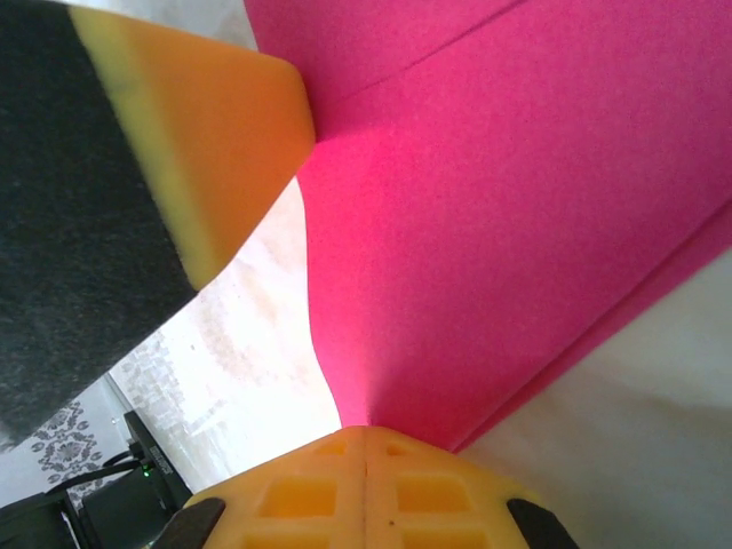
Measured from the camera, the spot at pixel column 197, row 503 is 0.063 meters away.
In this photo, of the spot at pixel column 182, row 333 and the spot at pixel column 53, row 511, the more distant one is the spot at pixel column 53, row 511.
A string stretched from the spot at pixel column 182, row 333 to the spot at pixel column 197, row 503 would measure 0.152 meters.
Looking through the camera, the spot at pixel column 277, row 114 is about 0.068 meters away.
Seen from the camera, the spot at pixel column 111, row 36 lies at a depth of 0.041 meters.
